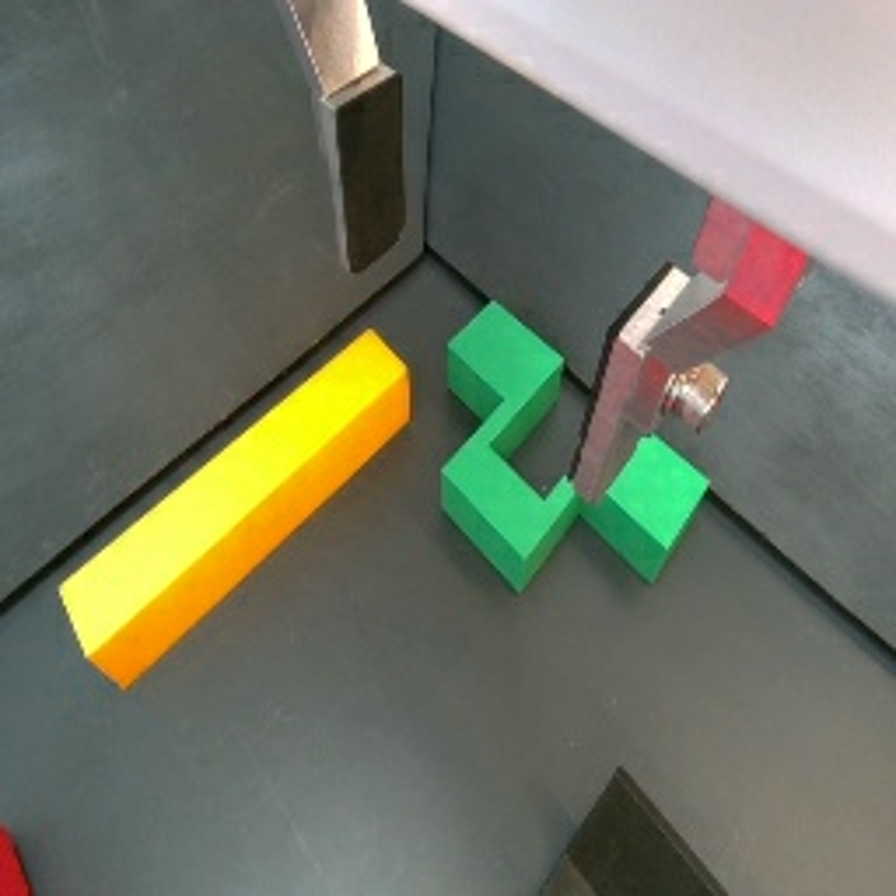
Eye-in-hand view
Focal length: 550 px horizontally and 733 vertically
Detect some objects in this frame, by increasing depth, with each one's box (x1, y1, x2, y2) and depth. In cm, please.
1. red block: [693, 200, 808, 329]; 8.8 cm
2. black block: [542, 770, 724, 896]; 22.4 cm
3. yellow rectangular block: [60, 332, 410, 686]; 26.5 cm
4. green block: [581, 438, 710, 581]; 29.2 cm
5. green block: [441, 304, 578, 592]; 34.2 cm

